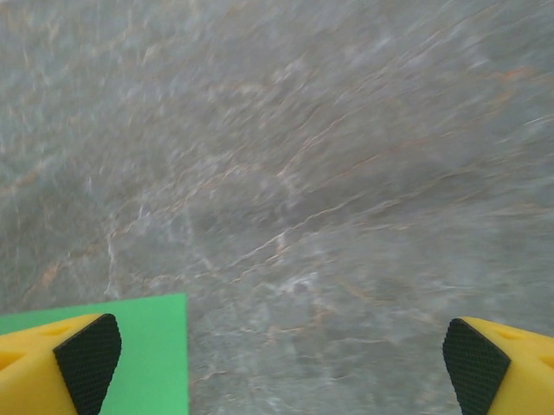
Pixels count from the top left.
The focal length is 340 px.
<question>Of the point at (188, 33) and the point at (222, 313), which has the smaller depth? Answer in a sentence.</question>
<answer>Between the point at (188, 33) and the point at (222, 313), the one more in the foreground is the point at (222, 313).</answer>
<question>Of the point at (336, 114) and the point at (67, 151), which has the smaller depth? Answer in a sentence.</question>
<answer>Between the point at (336, 114) and the point at (67, 151), the one more in the foreground is the point at (336, 114).</answer>
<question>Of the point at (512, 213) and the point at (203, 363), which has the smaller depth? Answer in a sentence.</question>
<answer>Between the point at (512, 213) and the point at (203, 363), the one more in the foreground is the point at (512, 213).</answer>
